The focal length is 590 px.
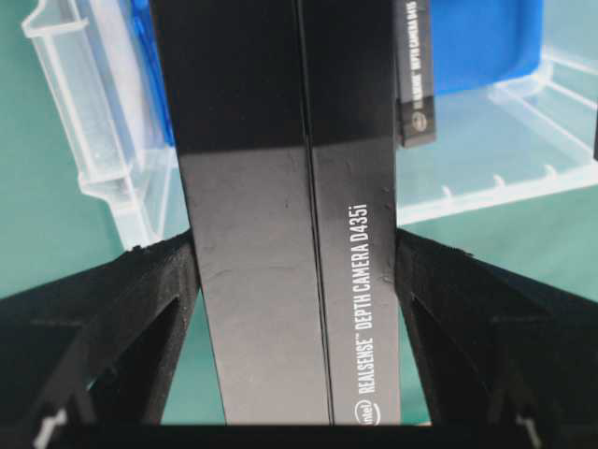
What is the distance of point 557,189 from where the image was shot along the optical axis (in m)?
0.340

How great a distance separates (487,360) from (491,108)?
0.353 meters

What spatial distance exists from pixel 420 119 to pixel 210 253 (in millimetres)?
230

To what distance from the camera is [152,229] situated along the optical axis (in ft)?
1.016

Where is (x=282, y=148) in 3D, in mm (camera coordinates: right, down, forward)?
(-2, -18, 147)

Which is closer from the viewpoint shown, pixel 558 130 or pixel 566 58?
pixel 558 130

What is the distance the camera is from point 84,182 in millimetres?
286

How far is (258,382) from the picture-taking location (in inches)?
6.86

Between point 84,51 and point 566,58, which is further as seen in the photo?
point 566,58

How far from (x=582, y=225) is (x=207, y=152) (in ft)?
1.681

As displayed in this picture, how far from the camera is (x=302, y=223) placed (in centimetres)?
15.5

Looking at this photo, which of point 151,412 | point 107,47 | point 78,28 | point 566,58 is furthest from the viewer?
point 566,58

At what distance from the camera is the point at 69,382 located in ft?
0.314

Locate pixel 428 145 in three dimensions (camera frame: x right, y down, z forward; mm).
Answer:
(89, -48, 382)

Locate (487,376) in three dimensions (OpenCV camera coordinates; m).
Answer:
(0.035, 0.028, 0.105)

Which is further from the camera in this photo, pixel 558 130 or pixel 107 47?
pixel 558 130

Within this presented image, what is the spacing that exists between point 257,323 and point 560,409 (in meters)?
0.094

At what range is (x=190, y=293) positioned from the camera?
161 mm

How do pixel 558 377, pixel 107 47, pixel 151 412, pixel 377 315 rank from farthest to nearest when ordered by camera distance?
pixel 107 47, pixel 377 315, pixel 151 412, pixel 558 377

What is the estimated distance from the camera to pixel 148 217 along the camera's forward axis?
0.306m

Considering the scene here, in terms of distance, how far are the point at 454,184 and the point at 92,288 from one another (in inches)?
10.30

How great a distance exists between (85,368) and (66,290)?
19mm

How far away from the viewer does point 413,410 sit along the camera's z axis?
63.8 centimetres
